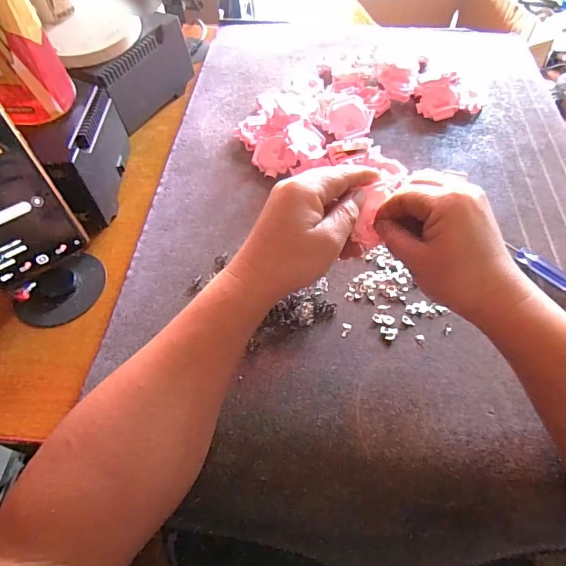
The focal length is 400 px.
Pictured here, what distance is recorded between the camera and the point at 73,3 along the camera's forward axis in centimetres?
49.0

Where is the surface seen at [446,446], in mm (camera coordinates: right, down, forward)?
(124, 123, 298)

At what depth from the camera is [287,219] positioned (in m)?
0.276

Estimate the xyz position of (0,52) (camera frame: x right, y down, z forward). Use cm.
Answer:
(-23.7, -19.4, 35.1)

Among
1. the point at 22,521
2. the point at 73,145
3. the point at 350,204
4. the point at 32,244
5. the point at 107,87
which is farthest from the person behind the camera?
the point at 107,87

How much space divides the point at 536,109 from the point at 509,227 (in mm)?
233

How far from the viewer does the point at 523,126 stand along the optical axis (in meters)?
0.505

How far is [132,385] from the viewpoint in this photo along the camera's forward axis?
0.264m

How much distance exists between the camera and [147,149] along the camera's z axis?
513mm

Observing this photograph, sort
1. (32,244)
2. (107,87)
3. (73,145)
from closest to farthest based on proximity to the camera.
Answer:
(32,244)
(73,145)
(107,87)

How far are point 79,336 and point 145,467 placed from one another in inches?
6.62

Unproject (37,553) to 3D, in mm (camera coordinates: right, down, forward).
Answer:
(-133, 147, 232)

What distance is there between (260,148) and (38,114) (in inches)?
8.58

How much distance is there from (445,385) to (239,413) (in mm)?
168

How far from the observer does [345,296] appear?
0.372 m

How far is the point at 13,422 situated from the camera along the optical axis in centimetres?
33.6

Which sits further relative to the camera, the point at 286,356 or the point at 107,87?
the point at 107,87

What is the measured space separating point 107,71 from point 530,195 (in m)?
0.500

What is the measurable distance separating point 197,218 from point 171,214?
29mm

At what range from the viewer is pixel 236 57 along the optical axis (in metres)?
0.615

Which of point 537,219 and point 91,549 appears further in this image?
point 537,219

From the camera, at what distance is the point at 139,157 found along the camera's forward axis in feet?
1.644

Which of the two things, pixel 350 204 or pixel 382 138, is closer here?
pixel 350 204
